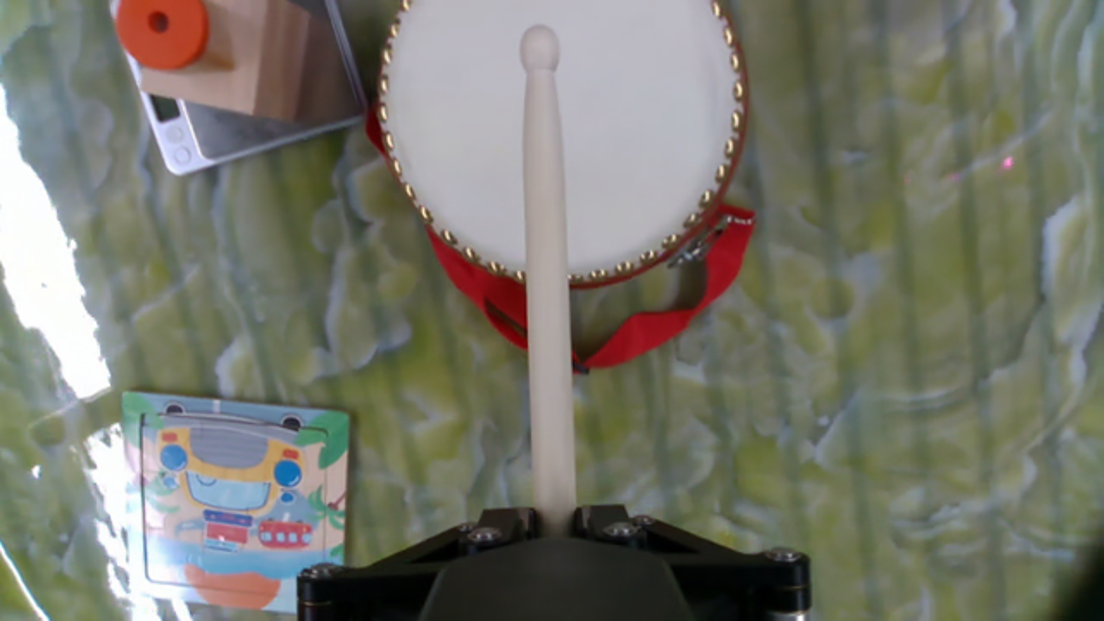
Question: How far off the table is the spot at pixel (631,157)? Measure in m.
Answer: 0.114 m

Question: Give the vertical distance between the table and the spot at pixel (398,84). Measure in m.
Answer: 0.111 m

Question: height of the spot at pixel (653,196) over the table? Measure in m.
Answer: 0.113 m

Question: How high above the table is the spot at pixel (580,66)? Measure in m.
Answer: 0.115 m

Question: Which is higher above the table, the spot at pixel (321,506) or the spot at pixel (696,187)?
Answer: the spot at pixel (696,187)

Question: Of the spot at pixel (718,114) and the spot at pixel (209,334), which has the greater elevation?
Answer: the spot at pixel (718,114)

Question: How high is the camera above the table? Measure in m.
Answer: 0.475 m

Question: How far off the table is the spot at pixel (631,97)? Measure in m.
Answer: 0.114 m

